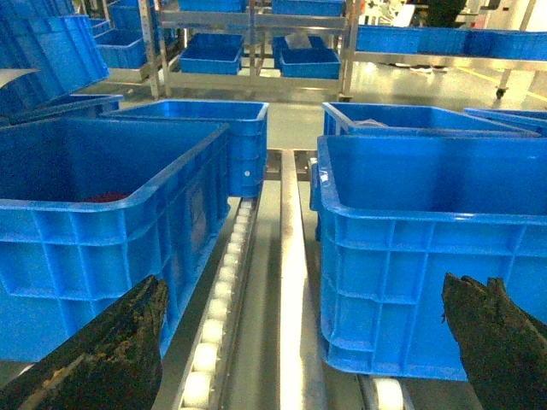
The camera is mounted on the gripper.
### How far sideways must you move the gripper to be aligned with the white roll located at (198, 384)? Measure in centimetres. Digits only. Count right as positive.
-8

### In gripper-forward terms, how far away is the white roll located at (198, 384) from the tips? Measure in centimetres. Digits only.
12

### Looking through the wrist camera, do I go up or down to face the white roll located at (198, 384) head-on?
down

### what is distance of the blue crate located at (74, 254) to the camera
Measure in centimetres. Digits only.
25

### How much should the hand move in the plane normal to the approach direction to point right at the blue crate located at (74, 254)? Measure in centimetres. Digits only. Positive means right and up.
[-16, -8]

